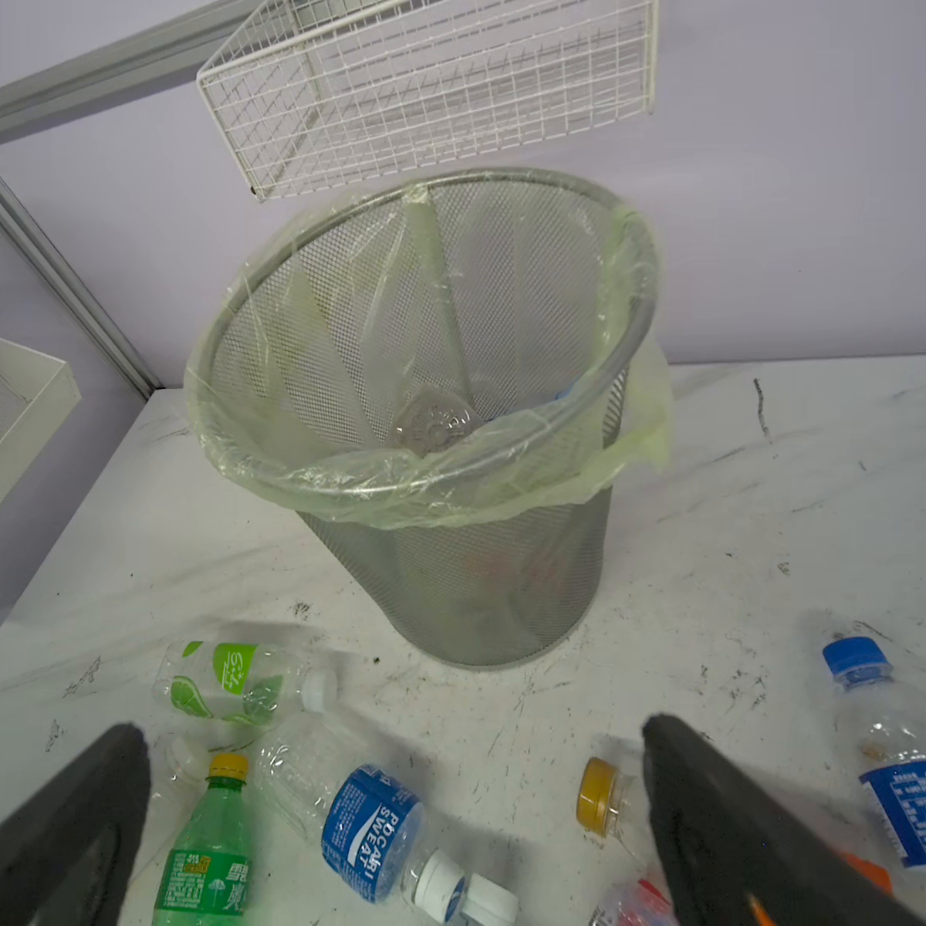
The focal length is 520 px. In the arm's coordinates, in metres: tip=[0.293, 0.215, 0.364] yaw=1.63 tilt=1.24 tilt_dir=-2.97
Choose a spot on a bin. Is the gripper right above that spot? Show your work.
Bin: at (498, 585)
Where the gripper would land: (564, 904)
Offset right in the picture ~ 0.006 m (measured parallel to the ground, though from here the point appears left of the landing spot)
Offset up in the picture ~ 0.132 m
Picture right, in the arm's axes = (cos(yaw), sin(yaw)) = (cos(1.63), sin(1.63)) = (-0.059, 0.998)
Picture up, in the arm's axes = (-sin(yaw), cos(yaw)) = (-0.998, -0.059)
Move = offset right * picture right + offset up * picture up = 0.006 * (-0.059, 0.998) + 0.132 * (-0.998, -0.059) = (-0.132, -0.002) m
New position = tip + move = (0.293, 0.215) + (-0.132, -0.002) = (0.161, 0.213) m
Distance to move = sqrt((-0.132)**2 + (-0.002)**2) = 0.132 m
Lined up (within 0.02 m)? 0.132 >= 0.02, so no
